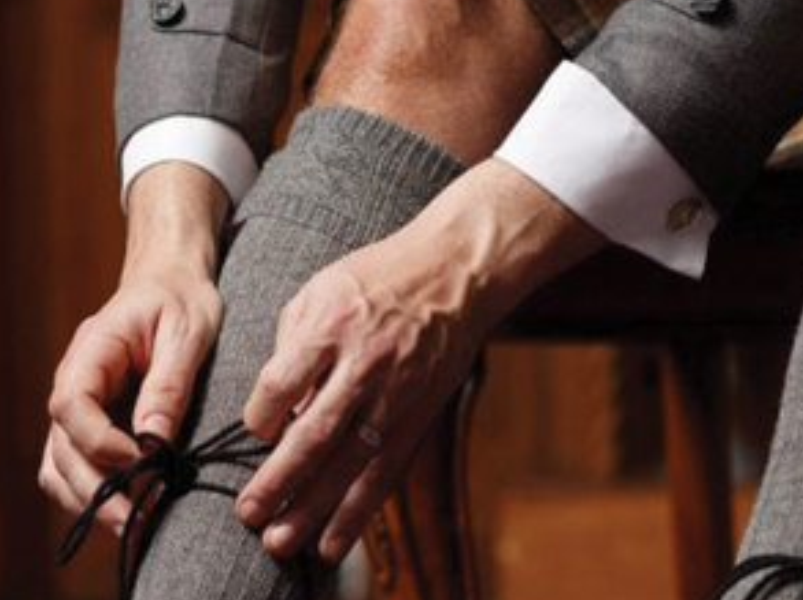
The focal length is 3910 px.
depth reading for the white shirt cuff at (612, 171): 1.8 m.
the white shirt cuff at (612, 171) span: 0.1 m.
